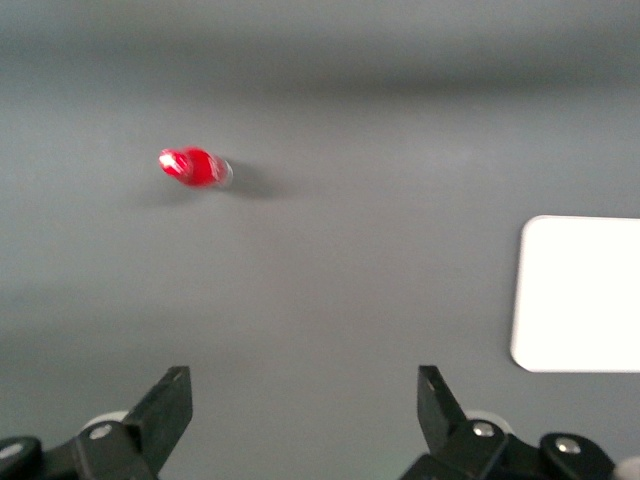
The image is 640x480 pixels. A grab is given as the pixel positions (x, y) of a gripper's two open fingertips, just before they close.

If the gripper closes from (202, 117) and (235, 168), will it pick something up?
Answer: No

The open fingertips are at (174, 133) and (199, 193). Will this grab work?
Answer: Yes

